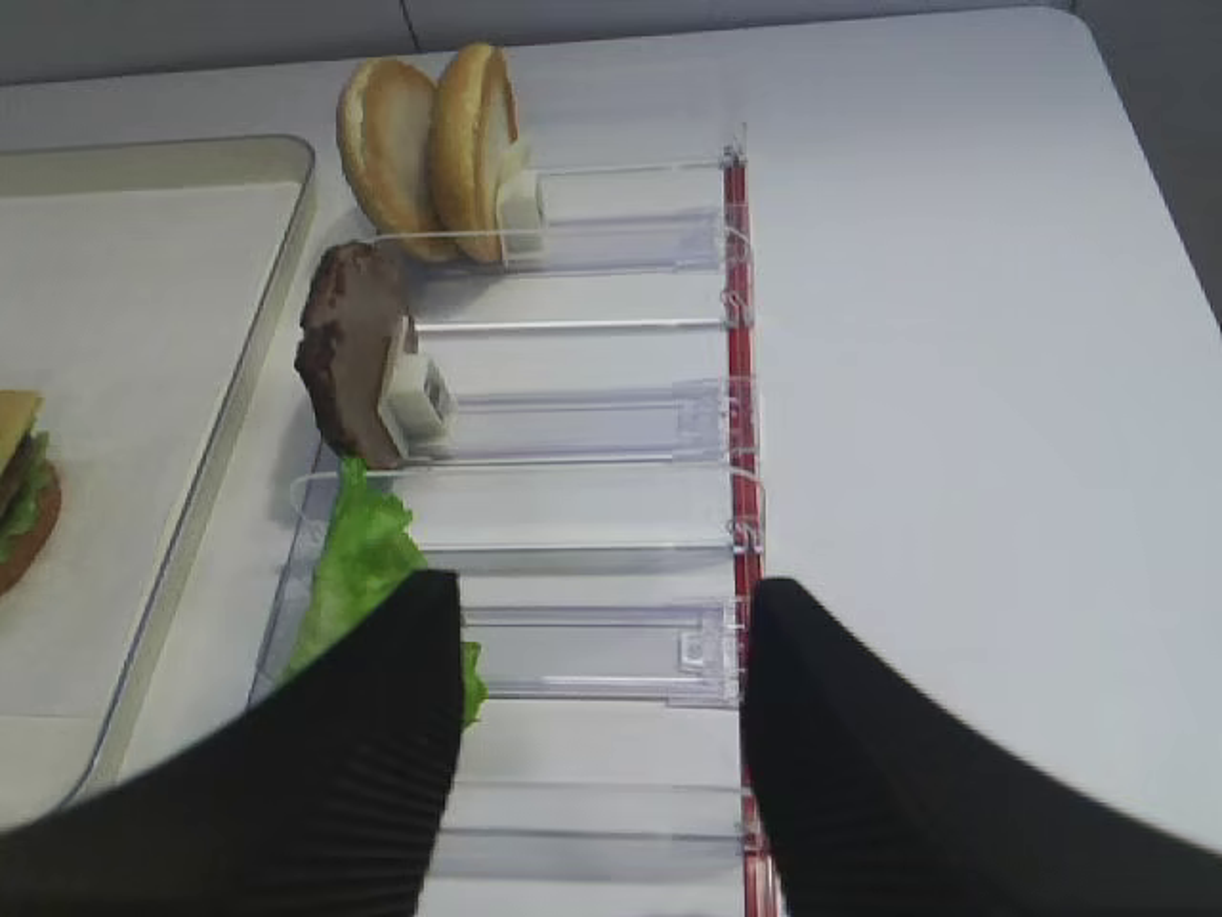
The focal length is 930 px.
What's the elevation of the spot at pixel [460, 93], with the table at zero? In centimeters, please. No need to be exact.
It's 10 cm up.
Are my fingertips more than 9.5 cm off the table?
Yes.
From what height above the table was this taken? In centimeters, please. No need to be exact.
It's 32 cm up.
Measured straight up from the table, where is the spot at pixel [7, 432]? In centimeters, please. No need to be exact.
Its height is 5 cm.
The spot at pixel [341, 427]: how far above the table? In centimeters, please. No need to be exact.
It's 6 cm up.
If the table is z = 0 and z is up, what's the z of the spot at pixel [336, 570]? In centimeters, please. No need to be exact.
Its height is 7 cm.
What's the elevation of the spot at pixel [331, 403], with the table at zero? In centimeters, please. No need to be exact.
Its height is 7 cm.
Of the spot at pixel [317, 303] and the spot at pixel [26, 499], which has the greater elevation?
It's the spot at pixel [317, 303].
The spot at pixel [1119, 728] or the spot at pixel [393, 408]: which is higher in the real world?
The spot at pixel [393, 408] is higher.
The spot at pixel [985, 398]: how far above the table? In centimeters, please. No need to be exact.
It's 0 cm up.
